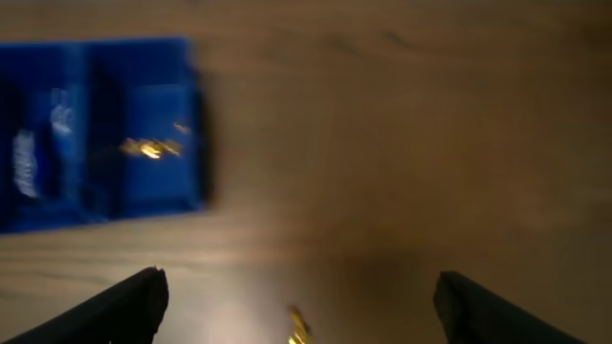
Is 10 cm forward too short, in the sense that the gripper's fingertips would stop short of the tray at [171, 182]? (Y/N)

Y

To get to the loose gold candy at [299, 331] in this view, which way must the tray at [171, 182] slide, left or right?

Right

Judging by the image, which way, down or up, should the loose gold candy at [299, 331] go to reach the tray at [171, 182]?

Up

